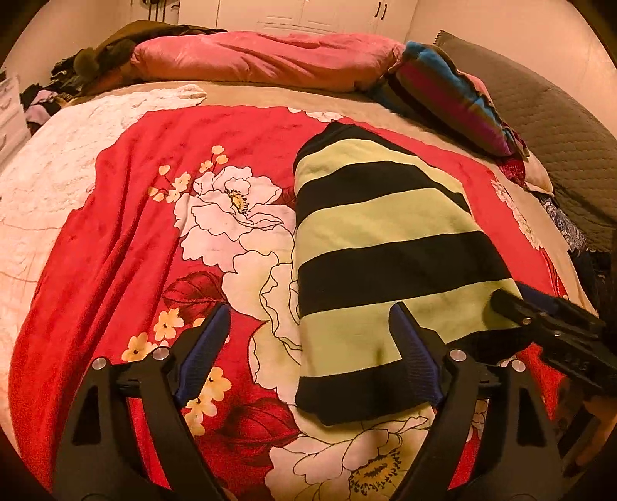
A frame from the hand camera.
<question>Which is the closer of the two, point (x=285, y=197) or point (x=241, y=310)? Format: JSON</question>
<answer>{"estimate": "point (x=241, y=310)"}</answer>
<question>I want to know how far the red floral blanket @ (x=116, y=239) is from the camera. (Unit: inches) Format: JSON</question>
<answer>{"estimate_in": 7}</answer>
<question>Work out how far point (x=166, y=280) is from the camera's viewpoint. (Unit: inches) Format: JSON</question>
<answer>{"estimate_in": 7}</answer>
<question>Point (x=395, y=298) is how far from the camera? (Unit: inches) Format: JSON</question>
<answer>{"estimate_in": 6}</answer>
